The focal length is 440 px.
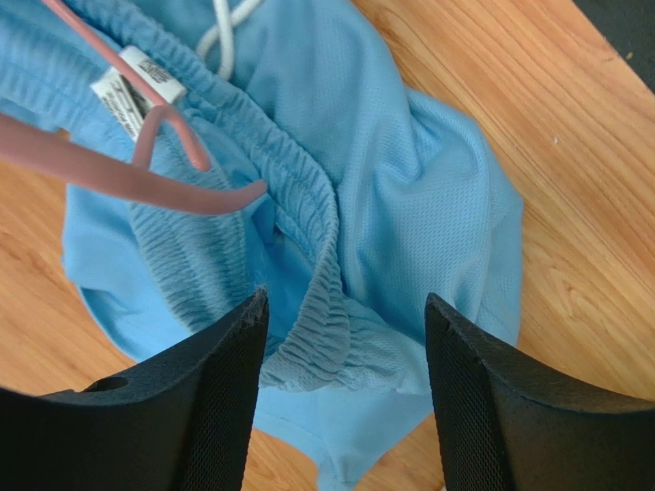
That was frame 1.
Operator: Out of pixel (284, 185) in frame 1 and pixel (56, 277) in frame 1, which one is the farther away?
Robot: pixel (56, 277) in frame 1
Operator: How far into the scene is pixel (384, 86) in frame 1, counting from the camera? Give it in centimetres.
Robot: roughly 18.7 centimeters
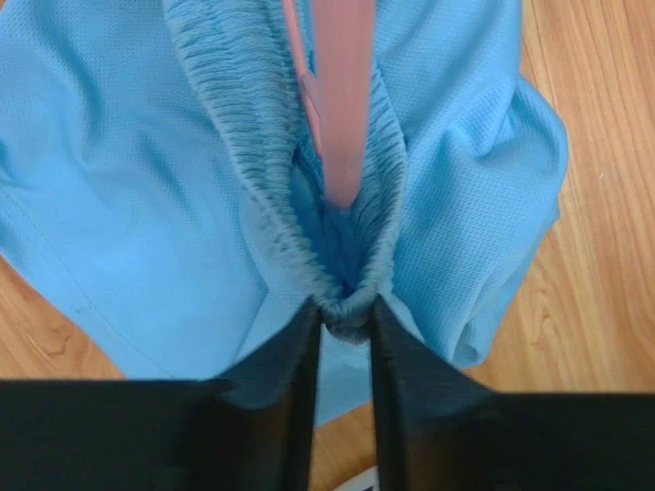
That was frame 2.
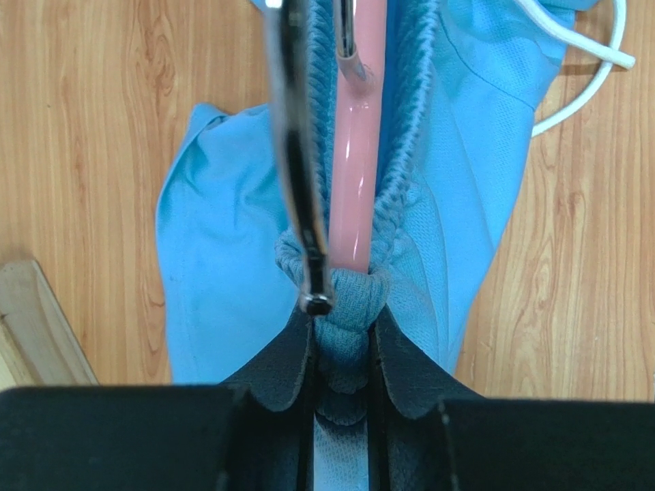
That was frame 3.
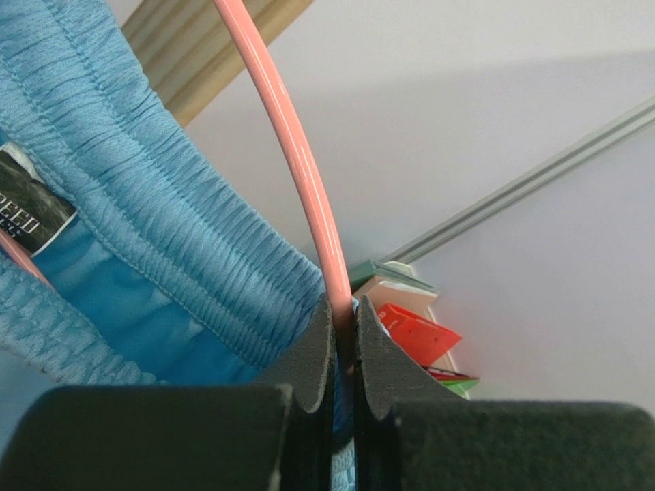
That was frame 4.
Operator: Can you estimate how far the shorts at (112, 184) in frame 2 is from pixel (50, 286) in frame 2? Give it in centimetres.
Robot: roughly 7.1 centimeters
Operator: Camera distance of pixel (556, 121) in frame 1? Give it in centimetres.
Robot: roughly 19.3 centimeters
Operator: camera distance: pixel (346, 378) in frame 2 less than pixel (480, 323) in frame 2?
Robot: nope
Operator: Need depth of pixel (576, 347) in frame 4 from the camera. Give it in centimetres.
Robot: roughly 69.4 centimeters
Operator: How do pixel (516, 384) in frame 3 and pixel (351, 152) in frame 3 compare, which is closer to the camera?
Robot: pixel (351, 152) in frame 3
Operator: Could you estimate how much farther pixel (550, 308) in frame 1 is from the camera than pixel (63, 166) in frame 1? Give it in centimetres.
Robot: roughly 12.0 centimeters
